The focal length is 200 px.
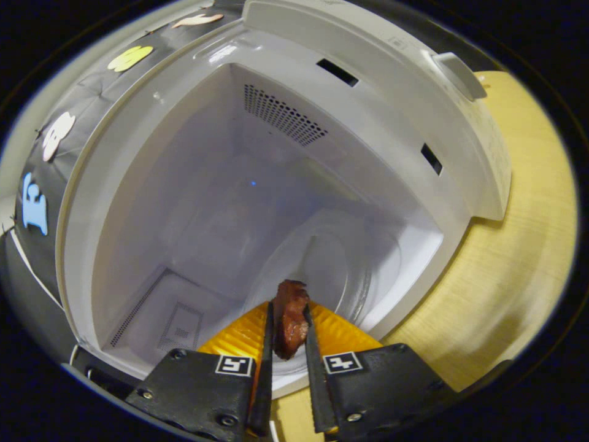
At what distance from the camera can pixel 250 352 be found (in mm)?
71

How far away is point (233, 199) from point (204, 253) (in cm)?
13.2

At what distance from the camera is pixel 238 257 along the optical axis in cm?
36.5

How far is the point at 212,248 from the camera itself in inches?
13.89

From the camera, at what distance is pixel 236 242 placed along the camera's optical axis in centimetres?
36.2

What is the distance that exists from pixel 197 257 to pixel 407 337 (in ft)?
1.207

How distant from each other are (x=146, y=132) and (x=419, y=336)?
25.4 cm

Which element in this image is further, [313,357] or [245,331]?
[245,331]

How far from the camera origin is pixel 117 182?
0.229 feet

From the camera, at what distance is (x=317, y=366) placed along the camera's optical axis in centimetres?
6.0

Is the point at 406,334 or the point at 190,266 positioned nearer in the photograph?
the point at 406,334

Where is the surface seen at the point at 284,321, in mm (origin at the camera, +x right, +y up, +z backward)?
(-5, -67, -101)

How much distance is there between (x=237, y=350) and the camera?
7.0 centimetres

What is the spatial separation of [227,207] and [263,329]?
29.0cm

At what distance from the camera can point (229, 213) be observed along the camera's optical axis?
13.73 inches

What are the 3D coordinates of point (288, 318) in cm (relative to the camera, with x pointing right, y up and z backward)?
(-0.2, -6.5, -10.3)

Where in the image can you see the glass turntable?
(338, 270)

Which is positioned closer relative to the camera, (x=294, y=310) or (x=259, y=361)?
(x=259, y=361)
